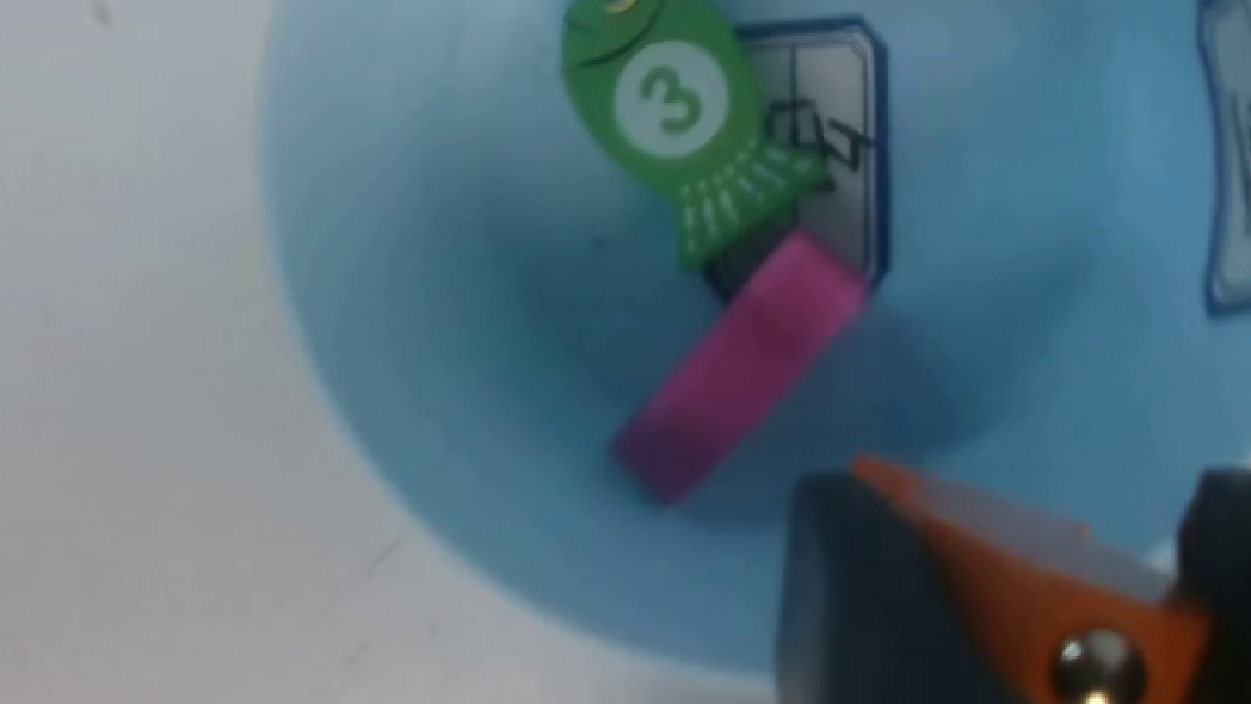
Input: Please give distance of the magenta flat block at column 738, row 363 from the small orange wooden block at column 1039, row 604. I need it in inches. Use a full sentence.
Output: The distance of the magenta flat block at column 738, row 363 from the small orange wooden block at column 1039, row 604 is about 3.4 in.
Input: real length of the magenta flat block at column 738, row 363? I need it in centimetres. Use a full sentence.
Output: Measured along its longest side, the magenta flat block at column 738, row 363 is about 4.0 cm.
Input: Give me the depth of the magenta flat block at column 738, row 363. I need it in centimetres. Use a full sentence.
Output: The magenta flat block at column 738, row 363 has a depth from the camera of 19.1 cm.
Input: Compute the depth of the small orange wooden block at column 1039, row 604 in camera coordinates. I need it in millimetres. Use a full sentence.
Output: From where the picture was taken, the small orange wooden block at column 1039, row 604 is about 105 mm away.
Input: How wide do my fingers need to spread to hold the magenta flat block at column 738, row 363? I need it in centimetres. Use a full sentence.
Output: The span of the magenta flat block at column 738, row 363 from edge to edge is 1.3 cm.
